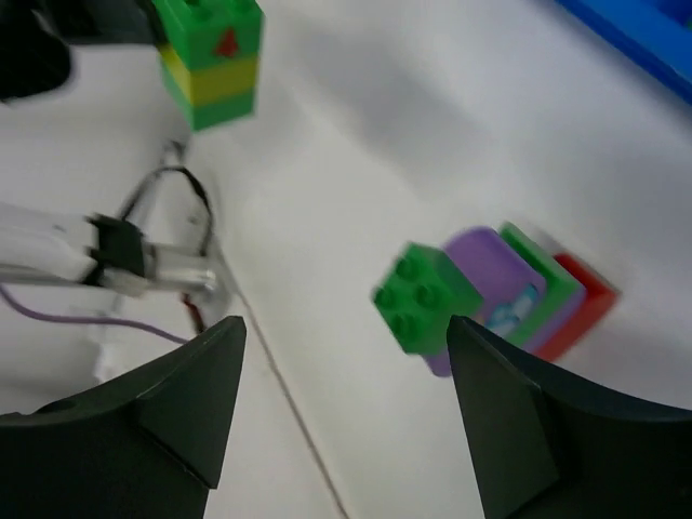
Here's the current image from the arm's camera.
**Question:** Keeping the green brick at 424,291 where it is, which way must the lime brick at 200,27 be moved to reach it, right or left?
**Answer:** Right.

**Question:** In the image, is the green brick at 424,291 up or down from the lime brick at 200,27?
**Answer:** Down.

